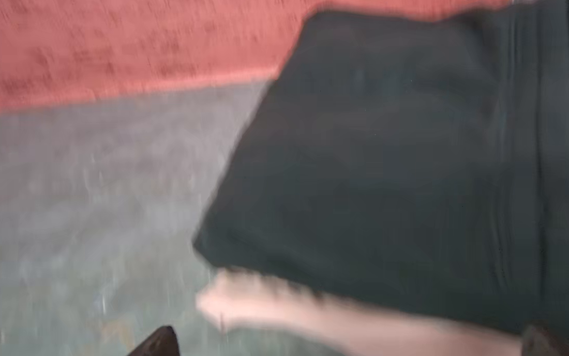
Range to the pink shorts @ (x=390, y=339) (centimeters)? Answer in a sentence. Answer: The camera is separated from the pink shorts @ (x=390, y=339) by 16.2 centimeters.
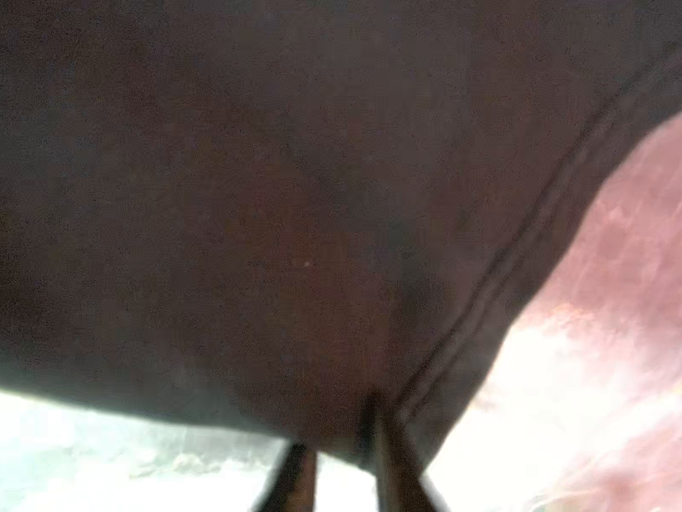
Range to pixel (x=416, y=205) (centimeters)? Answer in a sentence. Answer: The camera is separated from pixel (x=416, y=205) by 8.5 centimeters.
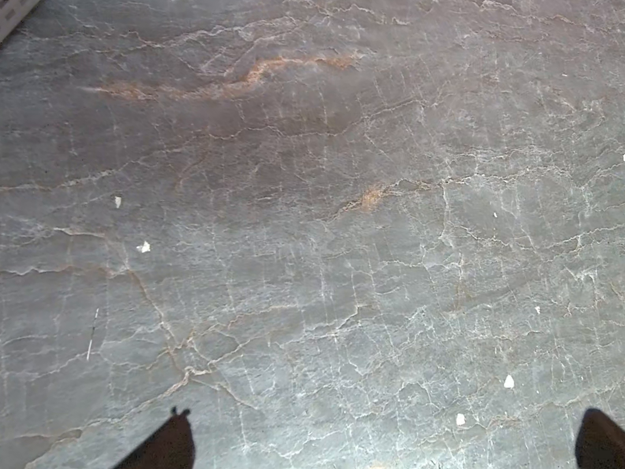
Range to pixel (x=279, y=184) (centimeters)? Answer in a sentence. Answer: The camera is separated from pixel (x=279, y=184) by 27.1 centimeters.
